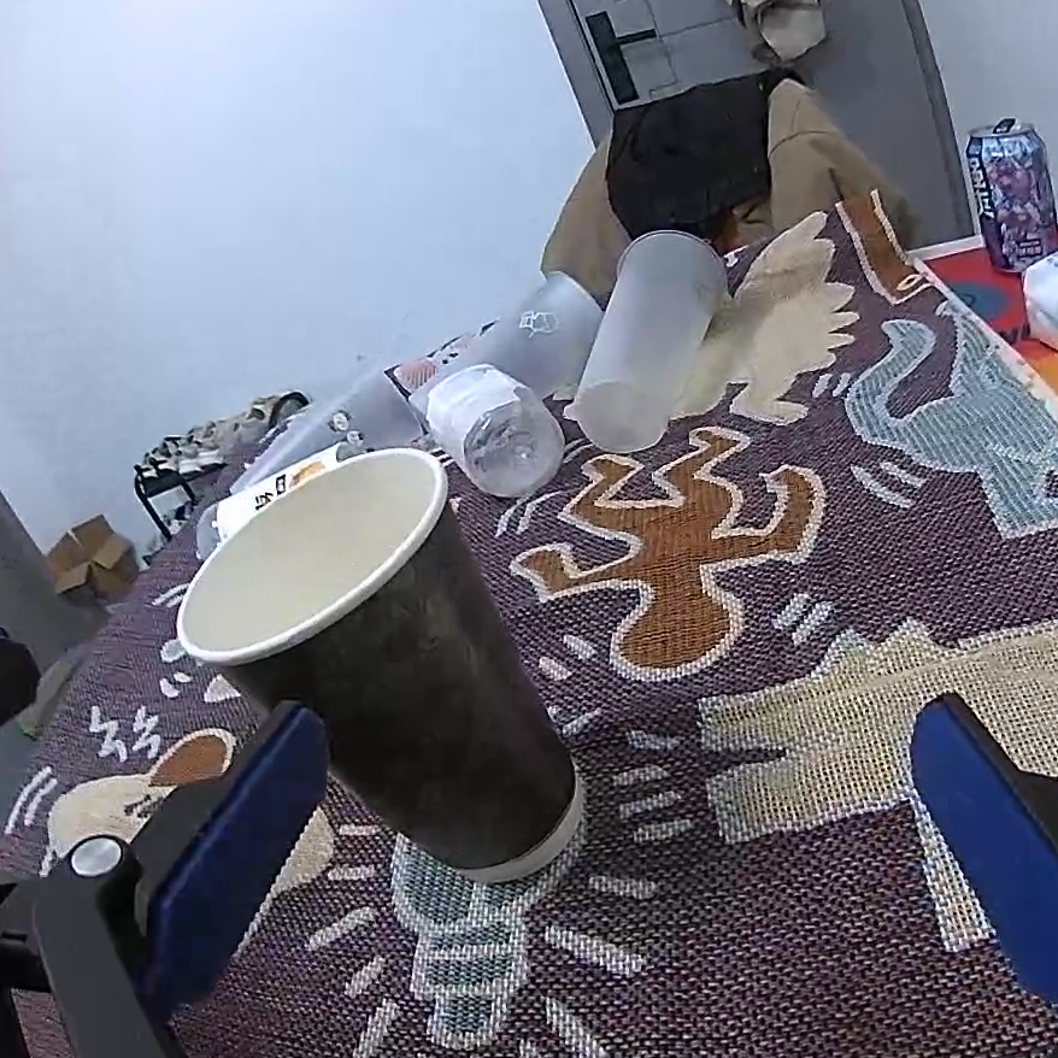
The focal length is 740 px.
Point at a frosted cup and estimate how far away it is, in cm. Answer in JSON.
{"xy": [672, 281], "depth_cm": 52.4}
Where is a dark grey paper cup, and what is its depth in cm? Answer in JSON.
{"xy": [351, 601], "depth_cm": 15.8}
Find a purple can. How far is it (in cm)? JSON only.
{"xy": [1007, 162], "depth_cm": 45.1}
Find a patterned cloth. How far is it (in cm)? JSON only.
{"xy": [759, 1004], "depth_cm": 17.0}
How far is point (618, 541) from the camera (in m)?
0.385
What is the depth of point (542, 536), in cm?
41.8
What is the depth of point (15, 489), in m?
2.282
